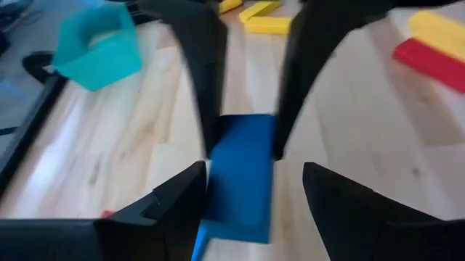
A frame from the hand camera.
From the camera's perspective, if the gripper moves sideways to knock the red block located at (414, 54) aside, is the gripper side closest to the red block located at (414, 54) its right or left?
(a) right (b) left
Answer: a
If the blue block located at (236, 220) and the red block located at (414, 54) were towed in a line straight toward the camera, would the red block located at (414, 54) be in front?
(a) yes (b) no
Answer: b
Seen from the camera, is the motion left or right when the hand shifts sideways from where the red block located at (414, 54) is to where the yellow block located at (259, 25) is?
(a) left (b) right
Answer: a
